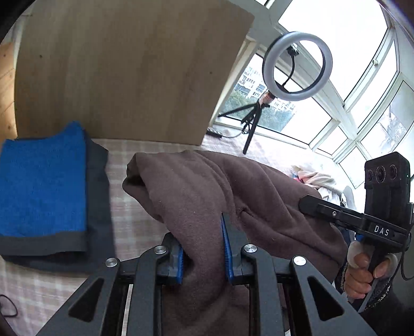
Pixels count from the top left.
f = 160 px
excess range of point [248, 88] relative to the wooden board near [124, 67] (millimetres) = 303
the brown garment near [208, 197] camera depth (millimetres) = 103
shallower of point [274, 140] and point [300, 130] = point [274, 140]
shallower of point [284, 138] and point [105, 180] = point [105, 180]
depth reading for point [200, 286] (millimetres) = 69
